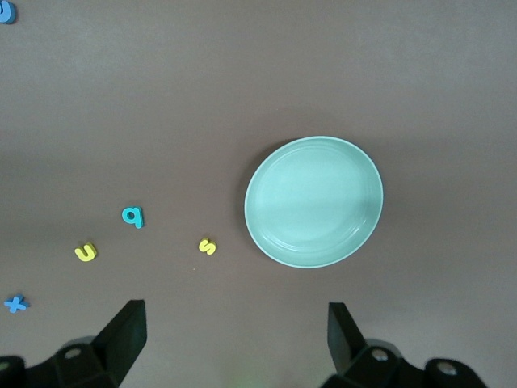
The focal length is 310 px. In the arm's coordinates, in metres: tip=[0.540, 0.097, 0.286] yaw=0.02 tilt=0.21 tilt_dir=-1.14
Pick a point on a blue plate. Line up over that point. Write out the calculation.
Blue plate: at (313, 204)
Going straight down, the gripper lands at: (233, 176)
Error right in the picture ≈ 0.116 m
Error up in the picture ≈ -0.045 m
Picture right, in the arm's axes = (cos(yaw), sin(yaw)) = (cos(0.02), sin(0.02)) = (1.000, 0.020)
Picture up, in the arm's axes = (-sin(yaw), cos(yaw)) = (-0.020, 1.000)
Move = error right × picture right + error up × picture up = 0.116 × (1.000, 0.020) + (-0.045) × (-0.020, 1.000) = (0.117, -0.043) m
New position = tip + move = (0.540, 0.097) + (0.117, -0.043) = (0.657, 0.054) m
Length of the move = √(0.117² + (-0.043)²) = 0.125 m
Lined up before moving (within 0.02 m)? 0.125 ≥ 0.02, so no
